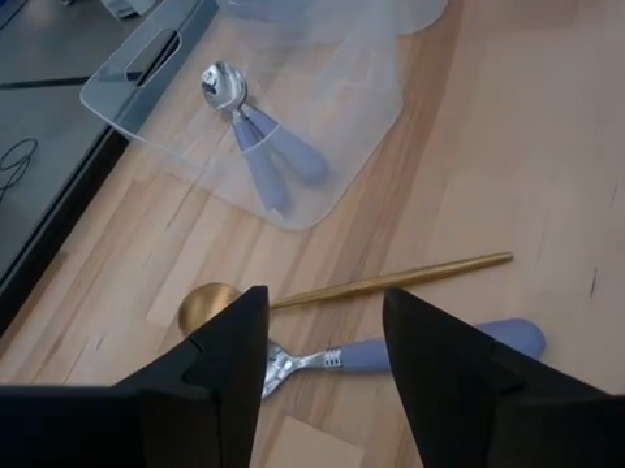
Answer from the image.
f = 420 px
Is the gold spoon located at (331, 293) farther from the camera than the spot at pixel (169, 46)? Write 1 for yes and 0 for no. 0
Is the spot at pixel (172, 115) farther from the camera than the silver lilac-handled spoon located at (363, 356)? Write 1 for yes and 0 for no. 1
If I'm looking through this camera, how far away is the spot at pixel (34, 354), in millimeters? Around 289 millimeters.
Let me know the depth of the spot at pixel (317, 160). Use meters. Around 0.280 meters.
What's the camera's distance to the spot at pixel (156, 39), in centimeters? Around 34.3 centimeters.
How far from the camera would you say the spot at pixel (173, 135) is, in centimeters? Around 36.5 centimeters.
